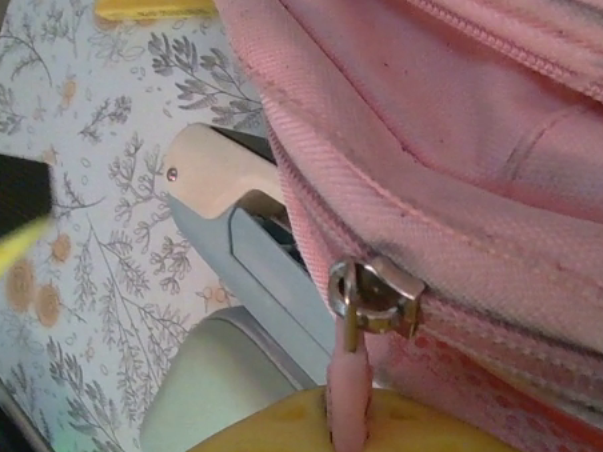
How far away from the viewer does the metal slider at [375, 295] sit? 8.9 cm or so.
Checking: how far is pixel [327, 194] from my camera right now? I'd say 10.2 cm.
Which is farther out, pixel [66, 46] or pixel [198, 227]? Pixel [66, 46], by depth.
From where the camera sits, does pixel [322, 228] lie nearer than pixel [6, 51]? Yep
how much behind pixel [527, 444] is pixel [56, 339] Just about 25.7 cm.
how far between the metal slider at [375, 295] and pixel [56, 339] I get 31.1 cm.
